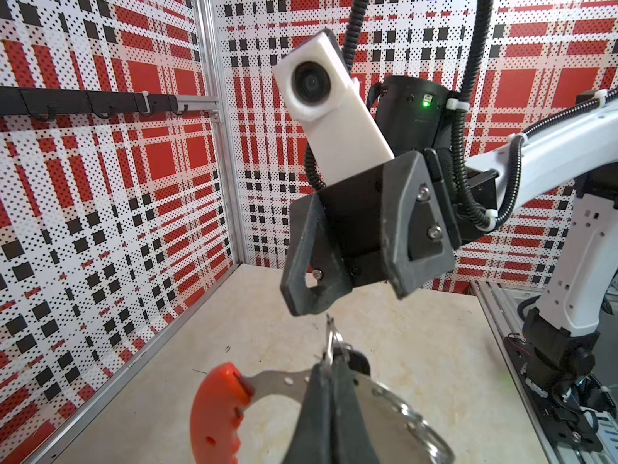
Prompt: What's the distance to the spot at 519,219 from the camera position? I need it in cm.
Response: Around 62.8 cm.

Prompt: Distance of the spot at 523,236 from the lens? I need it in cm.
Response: Around 64.1 cm.

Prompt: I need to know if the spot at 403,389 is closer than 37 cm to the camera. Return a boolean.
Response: False

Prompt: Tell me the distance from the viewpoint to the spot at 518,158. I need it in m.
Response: Around 0.240 m.

